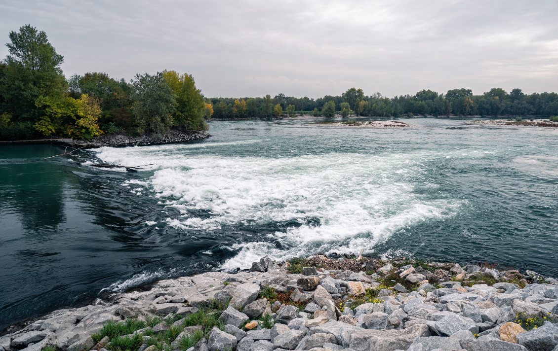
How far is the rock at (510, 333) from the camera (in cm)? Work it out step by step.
Edge pixels: (498, 331), (525, 331)
Physical size: about 36.8 cm
Size in pixels = 525 - 498 = 27 px
Focal length: about 270 px
Distance from the camera = focal length * physical size / size in pixels = 270 * 36.8 / 27 = 368.0 cm
